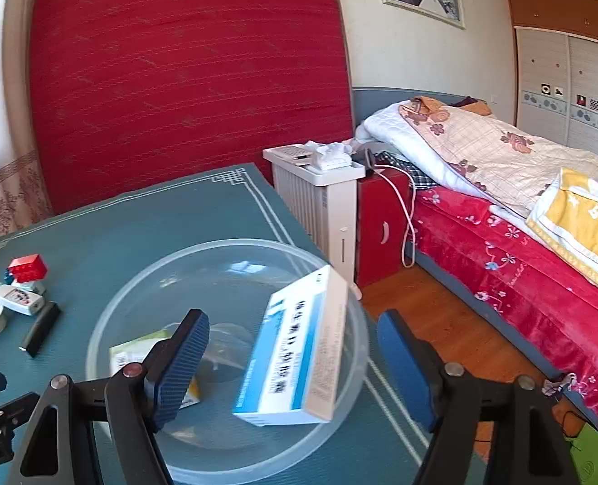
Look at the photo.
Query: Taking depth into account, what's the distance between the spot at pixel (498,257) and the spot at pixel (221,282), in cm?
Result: 107.2 cm
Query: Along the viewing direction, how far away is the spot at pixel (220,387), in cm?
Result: Roughly 18.5 cm.
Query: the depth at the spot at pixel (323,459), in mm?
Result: Estimated at 141 mm.
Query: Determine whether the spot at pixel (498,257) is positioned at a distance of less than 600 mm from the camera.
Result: no
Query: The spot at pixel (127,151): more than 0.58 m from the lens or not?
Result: yes
